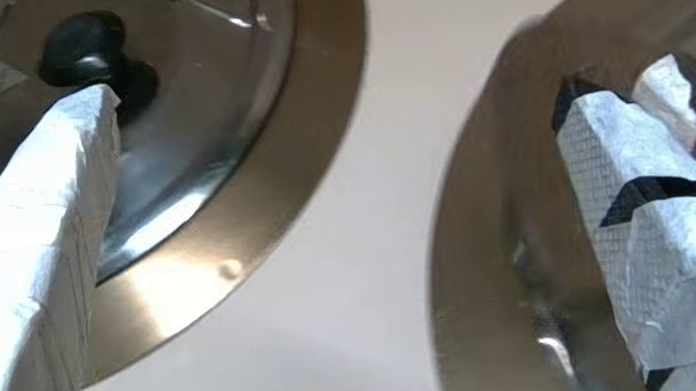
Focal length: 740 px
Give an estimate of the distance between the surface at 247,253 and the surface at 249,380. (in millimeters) 42 mm.
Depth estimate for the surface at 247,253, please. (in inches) 9.5 in.
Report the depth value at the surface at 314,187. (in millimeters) 250 mm.
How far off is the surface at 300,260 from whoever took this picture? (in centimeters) 23.7 cm.
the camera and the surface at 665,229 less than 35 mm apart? No.
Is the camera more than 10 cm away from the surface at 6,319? No.
